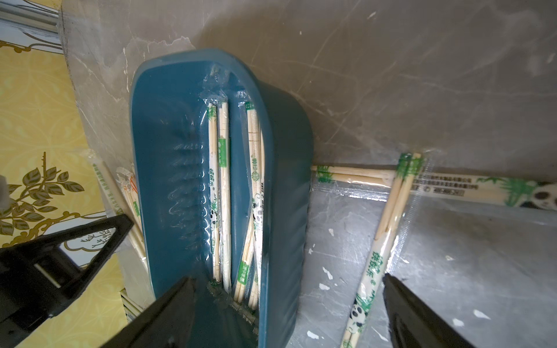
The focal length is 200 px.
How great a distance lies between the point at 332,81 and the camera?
0.430 feet

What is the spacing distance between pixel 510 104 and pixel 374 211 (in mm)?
79

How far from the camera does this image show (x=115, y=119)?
37.2 cm

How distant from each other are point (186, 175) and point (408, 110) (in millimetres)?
202

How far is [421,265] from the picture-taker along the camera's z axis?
120 mm

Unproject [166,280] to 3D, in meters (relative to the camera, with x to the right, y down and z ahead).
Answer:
(-0.125, 0.109, 0.214)

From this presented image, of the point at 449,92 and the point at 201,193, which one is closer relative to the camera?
the point at 449,92

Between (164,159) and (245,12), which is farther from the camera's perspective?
(164,159)

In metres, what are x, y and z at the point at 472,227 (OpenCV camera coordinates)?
(0.102, 0.026, 0.104)

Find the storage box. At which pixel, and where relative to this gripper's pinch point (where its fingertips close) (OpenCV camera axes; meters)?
(169, 151), offset (-0.110, -0.072, 0.096)

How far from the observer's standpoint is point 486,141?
9.5 centimetres

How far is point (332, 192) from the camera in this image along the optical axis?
0.476 ft

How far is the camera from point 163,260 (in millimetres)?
208

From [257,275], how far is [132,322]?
0.15m

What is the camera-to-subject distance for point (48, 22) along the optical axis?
1.580ft

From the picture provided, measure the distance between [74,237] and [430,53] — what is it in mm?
299

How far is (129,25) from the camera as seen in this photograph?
0.28m

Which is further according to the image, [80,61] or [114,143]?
[80,61]
